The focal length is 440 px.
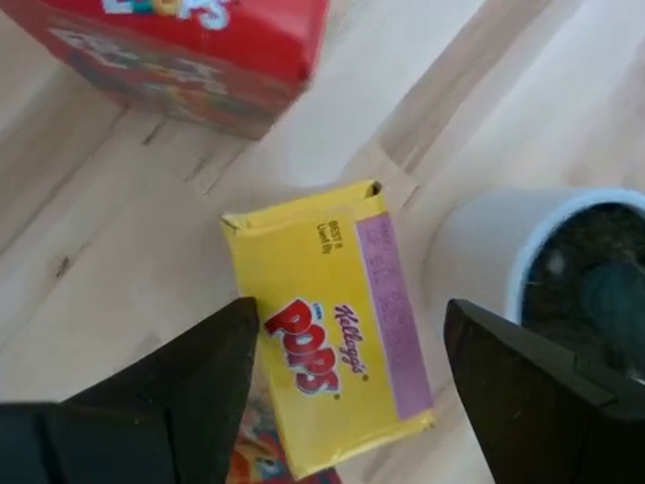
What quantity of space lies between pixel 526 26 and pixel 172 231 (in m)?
0.22

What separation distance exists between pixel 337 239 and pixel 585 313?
129 mm

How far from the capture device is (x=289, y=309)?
0.345 feet

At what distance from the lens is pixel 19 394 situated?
202 mm

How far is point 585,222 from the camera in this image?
0.589ft

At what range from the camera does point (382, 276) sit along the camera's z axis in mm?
106

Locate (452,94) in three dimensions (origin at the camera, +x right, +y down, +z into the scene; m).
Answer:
(0.070, -0.079, 0.235)

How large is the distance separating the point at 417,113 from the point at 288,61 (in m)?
0.15

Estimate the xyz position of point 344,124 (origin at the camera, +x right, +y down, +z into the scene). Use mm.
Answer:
(11, -60, 223)

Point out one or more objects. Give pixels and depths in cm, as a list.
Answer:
- white plant pot (550, 262): 17.9 cm

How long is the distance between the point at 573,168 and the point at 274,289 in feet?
0.74

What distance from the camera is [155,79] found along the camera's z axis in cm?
13.2

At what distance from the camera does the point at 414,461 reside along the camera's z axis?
0.26 meters

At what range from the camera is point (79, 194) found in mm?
198

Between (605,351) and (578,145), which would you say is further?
(578,145)

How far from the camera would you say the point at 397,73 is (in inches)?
8.93

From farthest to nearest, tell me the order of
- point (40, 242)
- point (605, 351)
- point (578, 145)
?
point (578, 145) → point (40, 242) → point (605, 351)

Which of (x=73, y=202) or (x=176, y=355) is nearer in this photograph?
(x=176, y=355)
